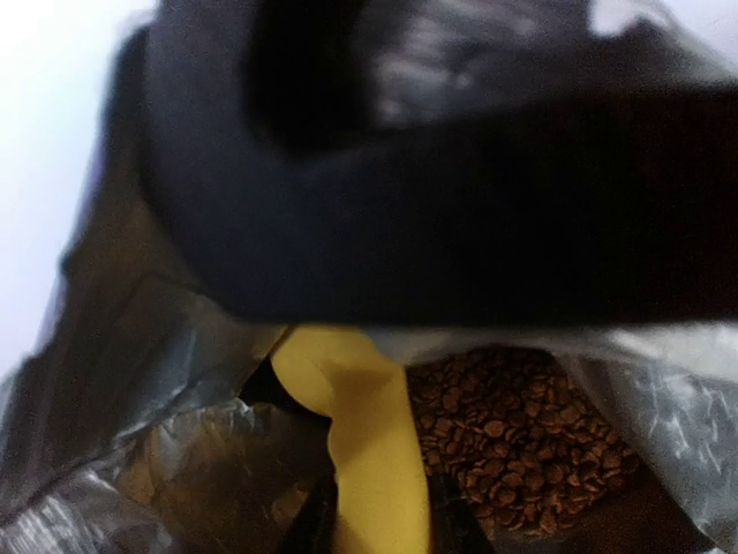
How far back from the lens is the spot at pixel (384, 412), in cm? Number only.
10
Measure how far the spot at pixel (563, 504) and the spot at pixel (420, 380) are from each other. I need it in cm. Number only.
12
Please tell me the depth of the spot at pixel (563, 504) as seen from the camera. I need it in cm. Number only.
18
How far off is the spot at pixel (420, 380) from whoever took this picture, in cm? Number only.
25
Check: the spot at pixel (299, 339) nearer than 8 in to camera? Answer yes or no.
yes
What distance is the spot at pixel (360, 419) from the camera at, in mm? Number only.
93
